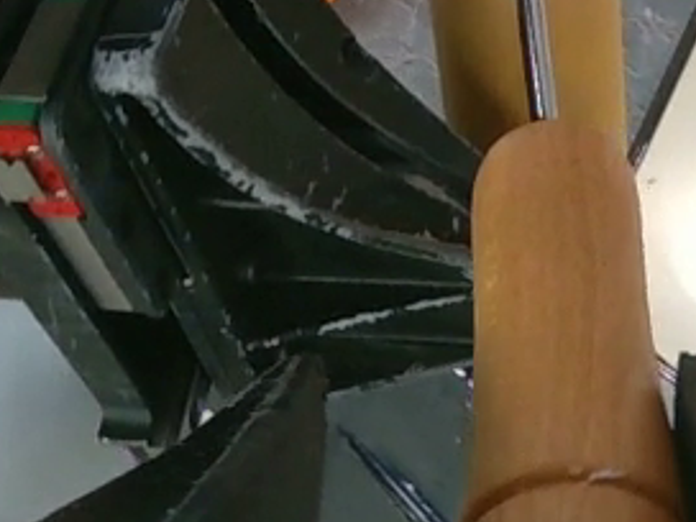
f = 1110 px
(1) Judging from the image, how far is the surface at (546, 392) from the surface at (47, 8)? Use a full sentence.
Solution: The Euclidean distance from the surface at (546, 392) to the surface at (47, 8) measures 9.4 centimetres.
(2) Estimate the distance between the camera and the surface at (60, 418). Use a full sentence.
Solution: The camera is separated from the surface at (60, 418) by 62.8 centimetres.
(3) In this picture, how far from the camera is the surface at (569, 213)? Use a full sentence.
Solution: Looking through the camera, the surface at (569, 213) is about 15.3 centimetres away.
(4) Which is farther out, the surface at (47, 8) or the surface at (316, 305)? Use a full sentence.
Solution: Looking at the surface at (47, 8) and the surface at (316, 305), the one further back is the surface at (316, 305).
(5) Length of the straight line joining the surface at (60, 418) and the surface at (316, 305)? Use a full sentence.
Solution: Measured point to point, the surface at (60, 418) and the surface at (316, 305) are 44.1 centimetres apart.
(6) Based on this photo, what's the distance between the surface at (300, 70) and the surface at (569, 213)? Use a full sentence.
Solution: Between the surface at (300, 70) and the surface at (569, 213), the distance is 6.0 centimetres.
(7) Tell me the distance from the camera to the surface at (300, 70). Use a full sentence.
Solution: The estimated depth of the surface at (300, 70) from the camera is 19.1 centimetres.
